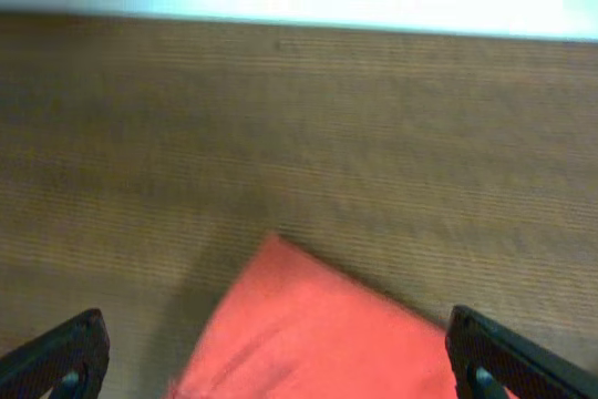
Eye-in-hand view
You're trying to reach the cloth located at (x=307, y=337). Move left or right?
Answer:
For the cloth located at (x=307, y=337), it's right.
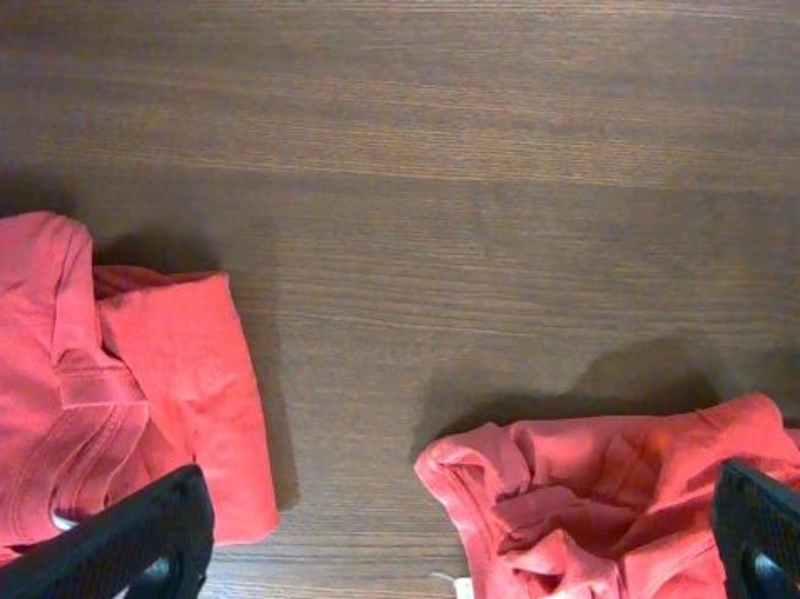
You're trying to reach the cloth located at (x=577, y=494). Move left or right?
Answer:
For the cloth located at (x=577, y=494), it's right.
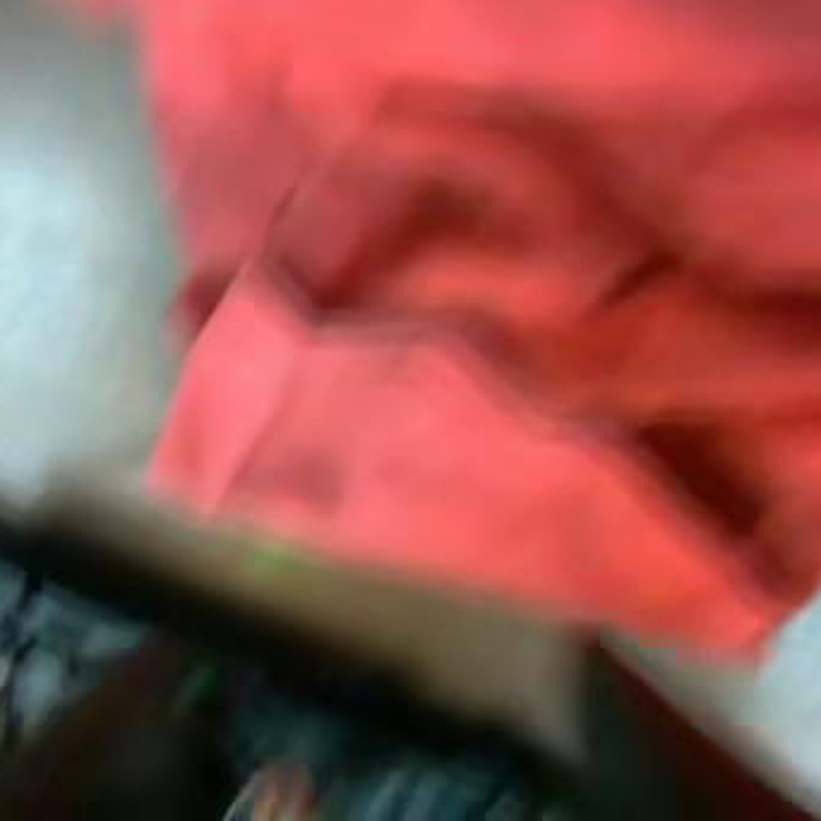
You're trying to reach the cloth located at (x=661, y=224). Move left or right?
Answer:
For the cloth located at (x=661, y=224), it's right.
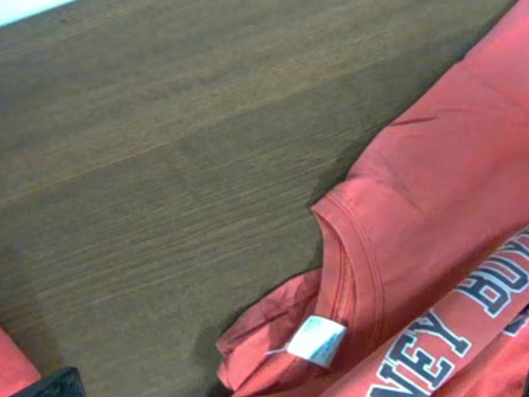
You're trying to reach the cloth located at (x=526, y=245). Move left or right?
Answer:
For the cloth located at (x=526, y=245), it's right.
